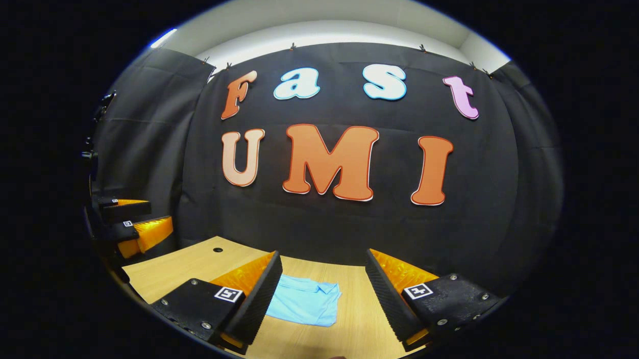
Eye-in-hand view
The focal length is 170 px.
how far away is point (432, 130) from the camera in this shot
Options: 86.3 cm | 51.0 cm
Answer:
51.0 cm
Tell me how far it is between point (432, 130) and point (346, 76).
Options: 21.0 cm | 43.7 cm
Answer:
43.7 cm
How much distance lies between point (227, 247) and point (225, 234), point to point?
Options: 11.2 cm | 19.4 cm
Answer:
11.2 cm
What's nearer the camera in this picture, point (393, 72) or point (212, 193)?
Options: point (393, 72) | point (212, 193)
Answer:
point (393, 72)
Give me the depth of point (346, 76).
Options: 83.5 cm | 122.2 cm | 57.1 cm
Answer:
57.1 cm
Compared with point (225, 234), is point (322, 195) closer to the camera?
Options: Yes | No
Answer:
Yes
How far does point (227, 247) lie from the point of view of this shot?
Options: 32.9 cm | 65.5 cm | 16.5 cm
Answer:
65.5 cm
